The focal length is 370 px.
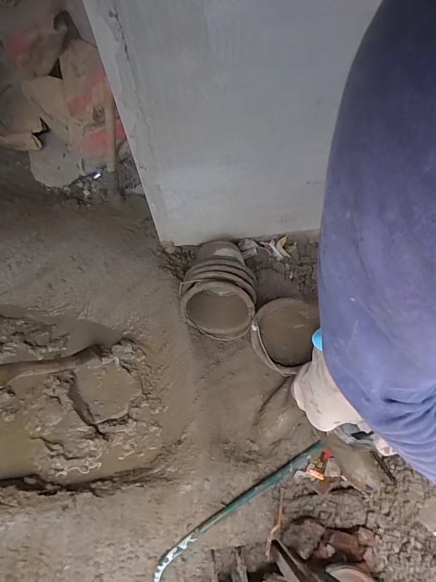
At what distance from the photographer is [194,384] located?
130.3 cm

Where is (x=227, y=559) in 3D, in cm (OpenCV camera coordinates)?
(3.1, 89.4, 124.7)

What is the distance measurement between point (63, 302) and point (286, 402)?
933 mm

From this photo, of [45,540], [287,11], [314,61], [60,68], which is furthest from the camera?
[60,68]

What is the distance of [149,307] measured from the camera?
1.419m

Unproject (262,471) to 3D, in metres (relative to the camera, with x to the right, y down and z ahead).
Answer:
(0.145, 0.590, 1.221)

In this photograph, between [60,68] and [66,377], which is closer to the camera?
[66,377]

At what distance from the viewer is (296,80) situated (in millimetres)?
842

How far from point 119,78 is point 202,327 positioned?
814mm

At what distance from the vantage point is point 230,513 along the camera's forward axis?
1136 mm

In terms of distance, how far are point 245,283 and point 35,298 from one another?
87.2 centimetres

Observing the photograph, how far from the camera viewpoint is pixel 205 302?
1328 mm

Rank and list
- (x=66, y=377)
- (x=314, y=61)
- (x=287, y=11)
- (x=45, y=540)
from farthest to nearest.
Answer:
1. (x=66, y=377)
2. (x=45, y=540)
3. (x=314, y=61)
4. (x=287, y=11)

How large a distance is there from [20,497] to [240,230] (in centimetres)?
114.7

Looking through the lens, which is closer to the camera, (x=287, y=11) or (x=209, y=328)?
(x=287, y=11)

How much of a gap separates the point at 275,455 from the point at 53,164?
1.584 meters

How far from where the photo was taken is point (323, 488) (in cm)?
122.6

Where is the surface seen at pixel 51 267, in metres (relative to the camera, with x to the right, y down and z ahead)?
(-0.659, -0.092, 1.478)

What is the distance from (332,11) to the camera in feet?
2.324

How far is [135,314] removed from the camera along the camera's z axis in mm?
1445

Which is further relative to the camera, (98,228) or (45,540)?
(98,228)

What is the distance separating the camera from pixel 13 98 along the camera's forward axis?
65.50 inches

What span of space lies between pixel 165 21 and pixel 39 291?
3.783 feet
